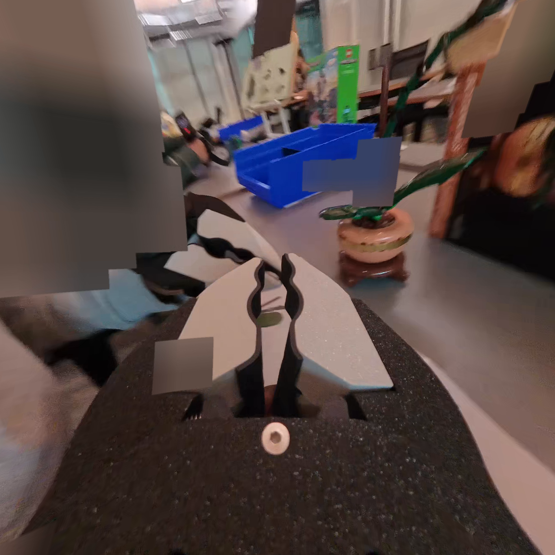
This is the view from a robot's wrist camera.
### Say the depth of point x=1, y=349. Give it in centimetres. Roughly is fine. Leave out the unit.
18

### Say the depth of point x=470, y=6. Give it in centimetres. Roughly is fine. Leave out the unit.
324

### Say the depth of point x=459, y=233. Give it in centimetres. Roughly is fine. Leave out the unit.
30

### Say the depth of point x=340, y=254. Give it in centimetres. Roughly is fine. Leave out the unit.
31

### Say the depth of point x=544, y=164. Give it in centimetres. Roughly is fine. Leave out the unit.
21

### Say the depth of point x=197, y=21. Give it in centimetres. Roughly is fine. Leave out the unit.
427

